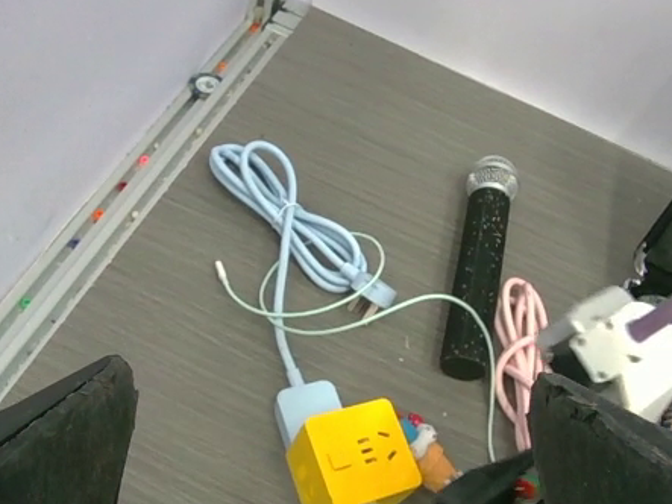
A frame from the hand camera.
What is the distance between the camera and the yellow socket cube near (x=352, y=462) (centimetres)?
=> Relative to the camera, the yellow socket cube near (x=352, y=462) sits at a depth of 38.7 cm.
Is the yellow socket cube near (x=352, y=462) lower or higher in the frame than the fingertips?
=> In the frame, the yellow socket cube near (x=352, y=462) appears lower than the fingertips.
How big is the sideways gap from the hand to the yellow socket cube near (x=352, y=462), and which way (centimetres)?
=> To be in line with the yellow socket cube near (x=352, y=462), the fingertips should slide 0.8 cm right.
